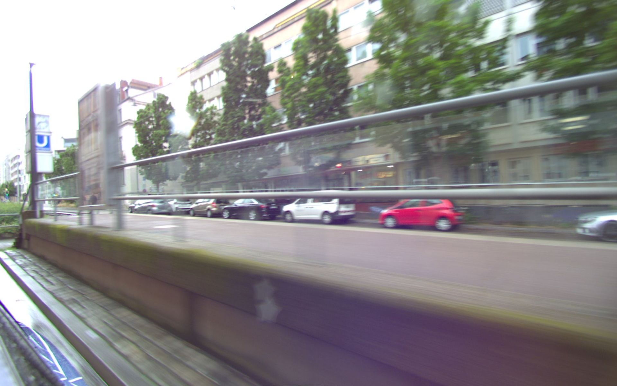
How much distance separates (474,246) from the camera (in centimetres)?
821

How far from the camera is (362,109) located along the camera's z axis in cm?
177

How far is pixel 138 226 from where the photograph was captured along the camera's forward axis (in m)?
5.15

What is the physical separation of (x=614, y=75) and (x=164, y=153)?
3.46 m

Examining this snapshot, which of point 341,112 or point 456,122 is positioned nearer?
point 341,112

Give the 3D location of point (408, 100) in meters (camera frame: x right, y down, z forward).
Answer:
(0.53, -0.44, 1.60)

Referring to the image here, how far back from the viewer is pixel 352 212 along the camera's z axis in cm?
1732

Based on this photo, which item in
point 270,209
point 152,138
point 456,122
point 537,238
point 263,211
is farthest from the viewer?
point 152,138

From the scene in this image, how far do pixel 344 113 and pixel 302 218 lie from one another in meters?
16.3

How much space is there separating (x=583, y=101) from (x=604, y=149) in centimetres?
1568

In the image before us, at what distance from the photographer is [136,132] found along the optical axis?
3468 cm

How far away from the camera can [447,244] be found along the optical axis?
8562 millimetres

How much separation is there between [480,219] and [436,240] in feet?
20.0

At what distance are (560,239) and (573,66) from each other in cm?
222

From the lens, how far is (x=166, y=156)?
3453 millimetres

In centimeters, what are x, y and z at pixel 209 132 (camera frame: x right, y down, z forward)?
(-976, -595, 3311)

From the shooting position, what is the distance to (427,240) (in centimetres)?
971

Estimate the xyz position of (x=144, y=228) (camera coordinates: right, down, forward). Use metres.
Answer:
(-2.45, 0.54, 4.92)

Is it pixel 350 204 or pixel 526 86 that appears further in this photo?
pixel 350 204

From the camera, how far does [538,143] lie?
16338 millimetres

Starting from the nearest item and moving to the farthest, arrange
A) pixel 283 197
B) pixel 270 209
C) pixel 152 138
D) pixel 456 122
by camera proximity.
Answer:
1. pixel 283 197
2. pixel 456 122
3. pixel 270 209
4. pixel 152 138

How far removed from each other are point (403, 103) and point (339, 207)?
49.5 feet

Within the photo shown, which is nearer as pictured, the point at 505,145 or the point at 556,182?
the point at 556,182
